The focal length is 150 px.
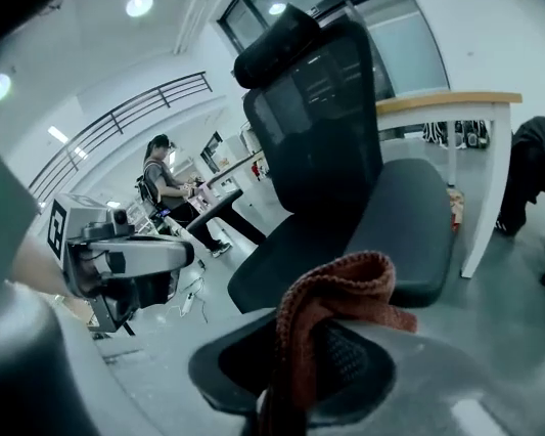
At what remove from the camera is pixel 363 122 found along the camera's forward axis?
31.7 cm

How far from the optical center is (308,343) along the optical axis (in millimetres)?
74

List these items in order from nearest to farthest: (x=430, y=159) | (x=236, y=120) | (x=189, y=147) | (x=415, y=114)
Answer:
1. (x=415, y=114)
2. (x=430, y=159)
3. (x=236, y=120)
4. (x=189, y=147)

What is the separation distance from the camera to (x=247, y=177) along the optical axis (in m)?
4.64

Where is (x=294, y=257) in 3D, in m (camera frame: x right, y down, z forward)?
(0.070, 0.125, 0.478)

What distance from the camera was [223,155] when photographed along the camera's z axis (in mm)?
4826

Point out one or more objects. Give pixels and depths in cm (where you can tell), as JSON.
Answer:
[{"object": "cloth", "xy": [327, 296], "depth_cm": 7.7}, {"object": "seat", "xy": [398, 224]}, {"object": "white table", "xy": [458, 100]}]

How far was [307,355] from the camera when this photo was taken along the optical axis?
2.83 inches

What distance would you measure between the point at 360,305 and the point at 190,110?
4.54 meters

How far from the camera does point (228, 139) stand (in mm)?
4294

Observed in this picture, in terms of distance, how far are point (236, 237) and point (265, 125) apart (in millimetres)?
1624

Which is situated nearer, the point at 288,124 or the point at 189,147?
the point at 288,124

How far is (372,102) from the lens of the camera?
0.921 ft

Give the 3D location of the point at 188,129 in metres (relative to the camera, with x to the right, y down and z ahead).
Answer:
(-2.435, -2.544, 4.030)

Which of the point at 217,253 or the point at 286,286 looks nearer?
the point at 286,286

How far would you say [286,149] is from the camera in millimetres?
532

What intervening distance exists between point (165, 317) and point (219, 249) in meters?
1.06

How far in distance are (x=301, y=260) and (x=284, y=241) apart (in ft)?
0.46
